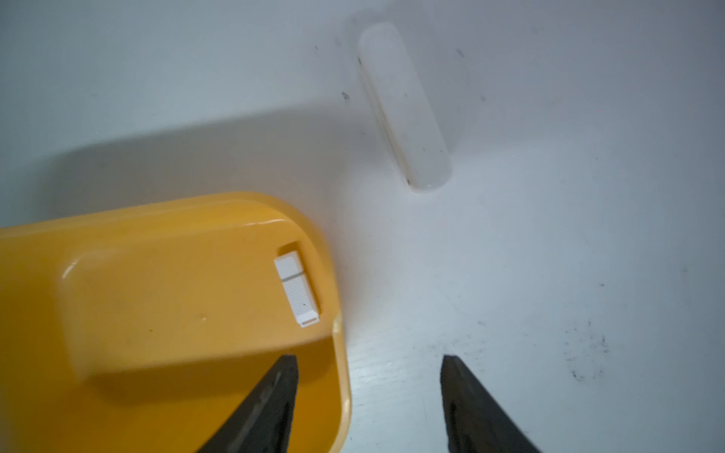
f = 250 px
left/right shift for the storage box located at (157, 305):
left 17 cm
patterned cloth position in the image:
no patterned cloth visible
